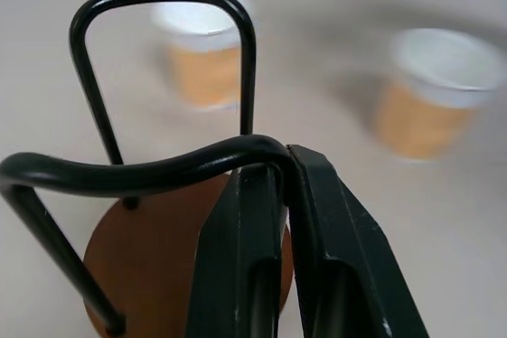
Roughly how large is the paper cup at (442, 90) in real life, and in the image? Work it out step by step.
Real size ≈ 9.8 cm
Edge pixels: (426, 158), (456, 32)
Apparent size = √((456 - 426)² + (158 - 32)²) = 130 px
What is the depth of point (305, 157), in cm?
8.2
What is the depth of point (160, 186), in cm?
6.8
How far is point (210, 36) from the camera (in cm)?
26.6
